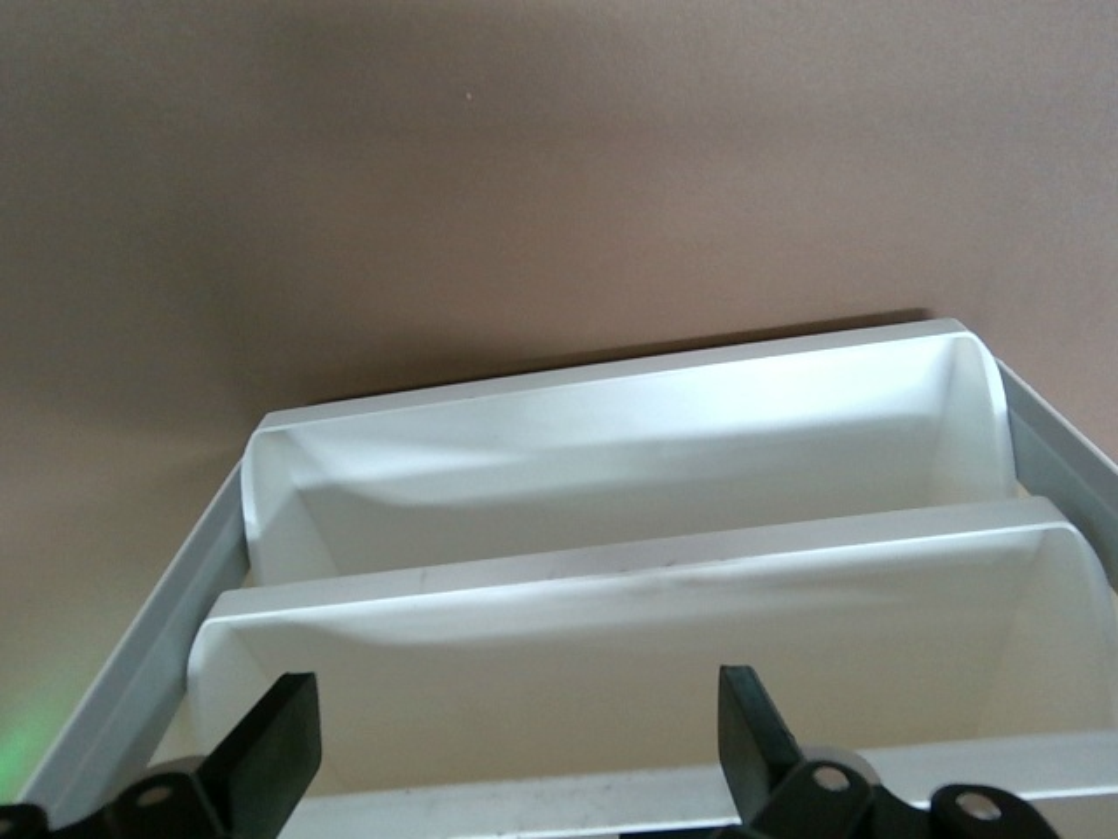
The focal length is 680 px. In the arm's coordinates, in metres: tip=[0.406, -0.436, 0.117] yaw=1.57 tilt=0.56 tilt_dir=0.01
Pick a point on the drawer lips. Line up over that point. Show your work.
Drawer lips: at (612, 575)
Spot straight below the gripper: (521, 683)
Error right in the picture ≈ 0.024 m
Error up in the picture ≈ 0.001 m
Picture right, in the arm's axes = (cos(yaw), sin(yaw)) = (cos(1.57), sin(1.57)) = (0.001, 1.000)
Picture up, in the arm's axes = (-sin(yaw), cos(yaw)) = (-1.000, 0.001)
Move = error right × picture right + error up × picture up = 0.024 × (0.001, 1.000) + 0.001 × (-1.000, 0.001) = (-0.001, 0.024) m
Target = tip + move = (0.406, -0.436) + (-0.001, 0.024) = (0.405, -0.412) m
Length of the move = √((-0.001)² + 0.024²) = 0.024 m
Lined up before the move (within 0.02 m)? 0.024 ≥ 0.02, so no
